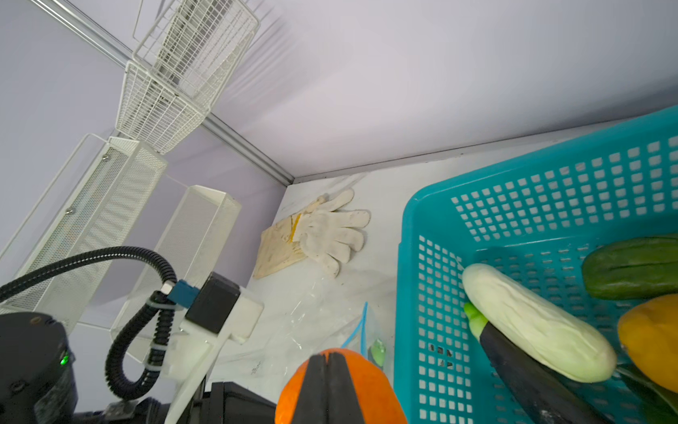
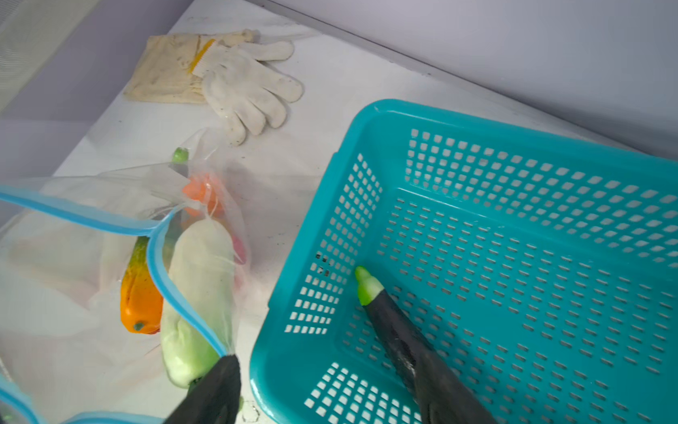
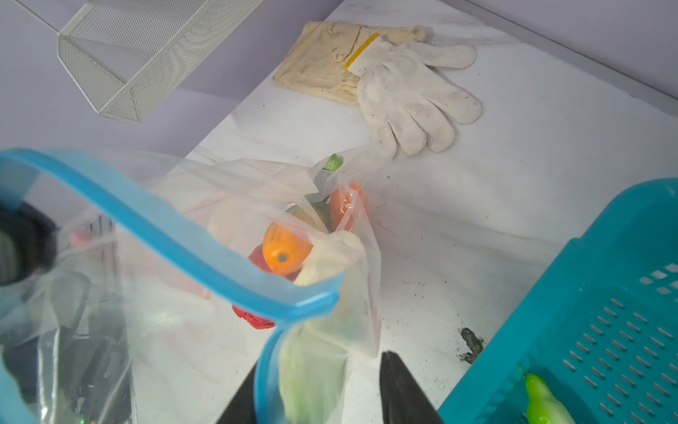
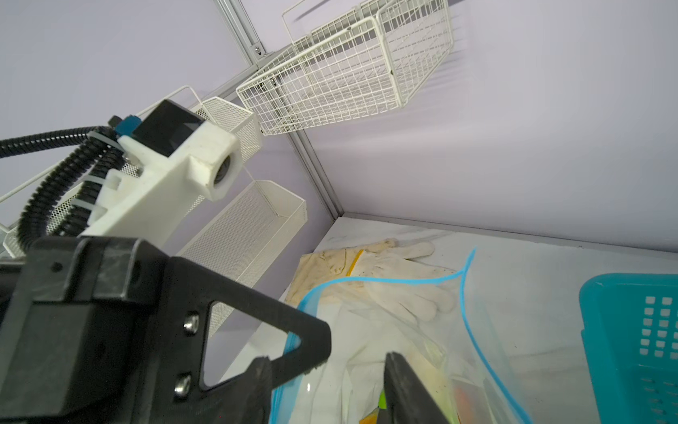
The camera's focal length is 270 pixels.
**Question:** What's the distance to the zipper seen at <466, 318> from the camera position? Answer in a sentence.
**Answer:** The distance between the lens and the zipper seen at <466, 318> is 405 mm.

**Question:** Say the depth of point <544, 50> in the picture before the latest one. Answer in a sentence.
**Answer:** The camera depth at point <544, 50> in the picture before the latest one is 340 mm.

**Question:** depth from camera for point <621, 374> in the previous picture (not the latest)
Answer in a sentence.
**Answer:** Looking through the camera, point <621, 374> in the previous picture (not the latest) is about 225 mm away.

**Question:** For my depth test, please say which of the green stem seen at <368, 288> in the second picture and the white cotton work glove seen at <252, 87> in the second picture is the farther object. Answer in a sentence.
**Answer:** In terms of distance to the camera, between the green stem seen at <368, 288> in the second picture and the white cotton work glove seen at <252, 87> in the second picture the larger belongs to the white cotton work glove.

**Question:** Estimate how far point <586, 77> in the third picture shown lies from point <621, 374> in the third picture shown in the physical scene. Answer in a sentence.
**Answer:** Point <621, 374> in the third picture shown and point <586, 77> in the third picture shown are 273 mm apart.

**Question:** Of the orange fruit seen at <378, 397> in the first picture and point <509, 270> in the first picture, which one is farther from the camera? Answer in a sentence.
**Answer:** Seen from the camera, of point <509, 270> in the first picture and the orange fruit seen at <378, 397> in the first picture the further one is point <509, 270> in the first picture.

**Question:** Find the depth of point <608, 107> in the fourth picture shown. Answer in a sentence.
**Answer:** The distance from the camera to point <608, 107> in the fourth picture shown is 332 mm.

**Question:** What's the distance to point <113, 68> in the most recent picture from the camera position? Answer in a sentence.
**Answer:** From where the picture was taken, point <113, 68> in the most recent picture is about 407 mm away.

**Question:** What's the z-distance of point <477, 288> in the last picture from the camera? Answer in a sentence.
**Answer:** The estimated depth of point <477, 288> in the last picture from the camera is 451 mm.

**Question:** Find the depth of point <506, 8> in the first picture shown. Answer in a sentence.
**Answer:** The depth of point <506, 8> in the first picture shown is 283 mm.

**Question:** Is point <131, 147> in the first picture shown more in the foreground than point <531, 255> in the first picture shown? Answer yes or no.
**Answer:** No

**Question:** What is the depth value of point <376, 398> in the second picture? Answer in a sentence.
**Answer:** Along the camera's viewing axis, point <376, 398> in the second picture is 252 mm out.

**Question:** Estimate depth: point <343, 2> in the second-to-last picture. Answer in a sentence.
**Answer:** The distance between the camera and point <343, 2> in the second-to-last picture comes out to 541 mm.

